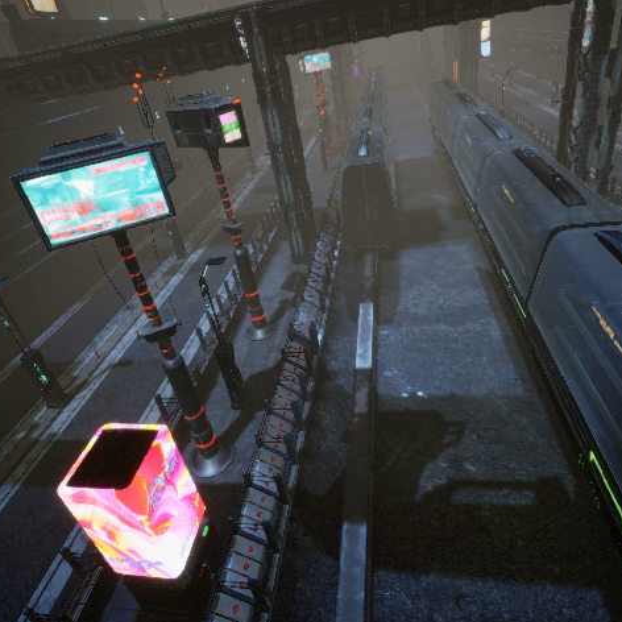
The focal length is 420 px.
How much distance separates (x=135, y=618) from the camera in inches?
400

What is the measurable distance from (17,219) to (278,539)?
62.2 feet

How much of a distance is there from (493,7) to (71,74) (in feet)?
59.5

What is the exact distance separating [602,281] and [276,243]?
17.2m

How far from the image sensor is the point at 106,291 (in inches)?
946

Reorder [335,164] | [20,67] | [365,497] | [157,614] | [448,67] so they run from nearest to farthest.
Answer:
1. [157,614]
2. [365,497]
3. [20,67]
4. [335,164]
5. [448,67]

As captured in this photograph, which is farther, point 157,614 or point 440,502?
point 440,502

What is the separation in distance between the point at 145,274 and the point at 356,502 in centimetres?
1876

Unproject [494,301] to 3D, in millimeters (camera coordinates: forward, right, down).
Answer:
(19285, 8310, -540)

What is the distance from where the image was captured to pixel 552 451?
512 inches

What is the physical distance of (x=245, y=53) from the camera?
17.2 meters

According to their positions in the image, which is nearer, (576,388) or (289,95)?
(576,388)

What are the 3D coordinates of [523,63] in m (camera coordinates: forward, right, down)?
(64.42, 33.93, -39.60)

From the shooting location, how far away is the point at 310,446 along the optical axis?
44.5ft

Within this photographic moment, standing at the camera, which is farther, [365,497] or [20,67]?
[20,67]

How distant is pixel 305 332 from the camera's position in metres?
17.0

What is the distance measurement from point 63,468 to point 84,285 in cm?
1348

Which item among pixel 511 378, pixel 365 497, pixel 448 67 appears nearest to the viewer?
pixel 365 497

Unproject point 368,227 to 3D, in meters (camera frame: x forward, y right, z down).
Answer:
(22.52, 3.08, -4.61)

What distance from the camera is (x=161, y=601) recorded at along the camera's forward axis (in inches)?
385

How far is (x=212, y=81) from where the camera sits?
42.4 metres

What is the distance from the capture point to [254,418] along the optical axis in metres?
14.4

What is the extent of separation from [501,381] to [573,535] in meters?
5.31
